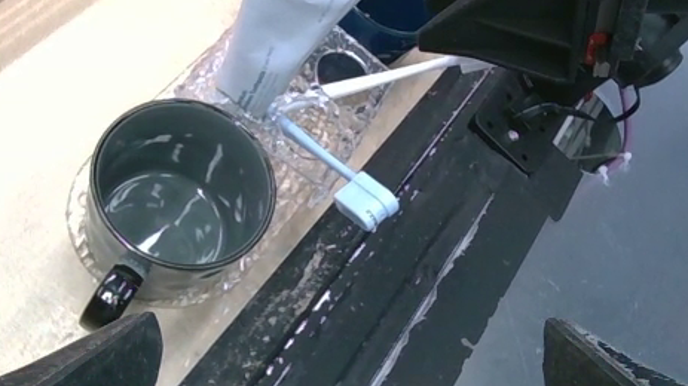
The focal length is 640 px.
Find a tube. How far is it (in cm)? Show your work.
Location: (296, 3)
Opposite edges: (243, 1), (309, 53)
Size in pixels = √((309 - 243)² + (53 - 1)²) = 84 px
True size ≈ 4.2 cm
Distance = focal length · true size / size in pixels = 640 · 4.2 / 84 = 32.0 cm
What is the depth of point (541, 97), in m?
0.566
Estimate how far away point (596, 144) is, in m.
0.591
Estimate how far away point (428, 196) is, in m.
0.493
